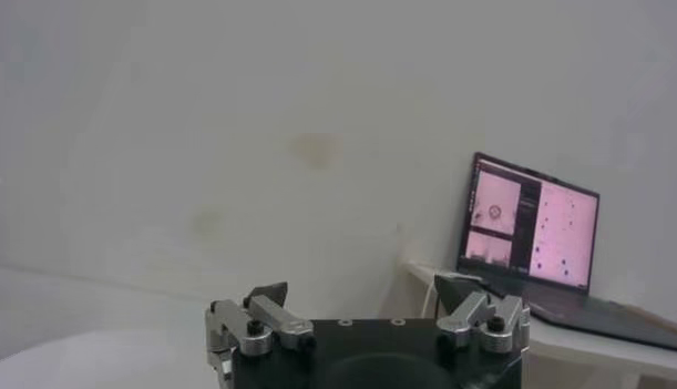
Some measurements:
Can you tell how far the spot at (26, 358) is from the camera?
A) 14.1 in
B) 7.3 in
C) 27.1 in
A
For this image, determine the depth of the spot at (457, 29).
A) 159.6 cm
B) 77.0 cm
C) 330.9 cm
B
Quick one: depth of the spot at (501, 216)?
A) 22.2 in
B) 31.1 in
B
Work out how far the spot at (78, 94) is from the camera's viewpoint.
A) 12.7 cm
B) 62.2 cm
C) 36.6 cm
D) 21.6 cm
B
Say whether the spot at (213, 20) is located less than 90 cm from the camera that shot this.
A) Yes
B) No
A
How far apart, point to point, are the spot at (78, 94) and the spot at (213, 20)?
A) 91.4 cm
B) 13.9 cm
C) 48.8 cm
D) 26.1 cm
D
